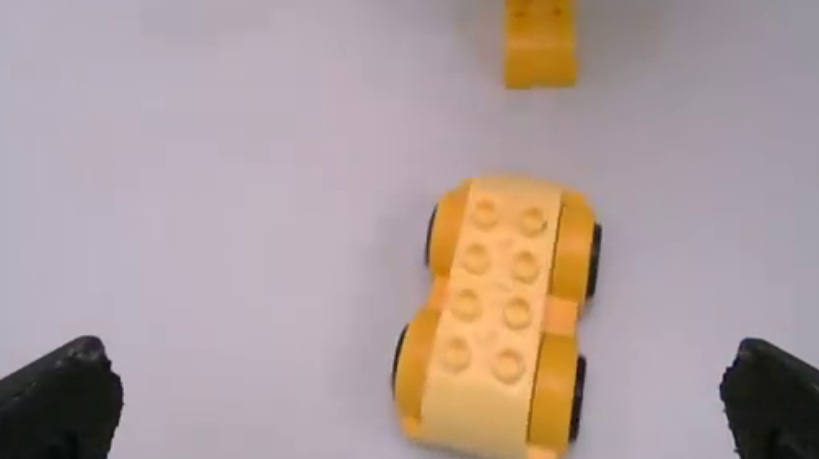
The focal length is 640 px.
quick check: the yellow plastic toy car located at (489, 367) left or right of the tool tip right
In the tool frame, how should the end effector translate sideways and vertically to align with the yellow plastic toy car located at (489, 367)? right 2.2 cm, down 7.0 cm
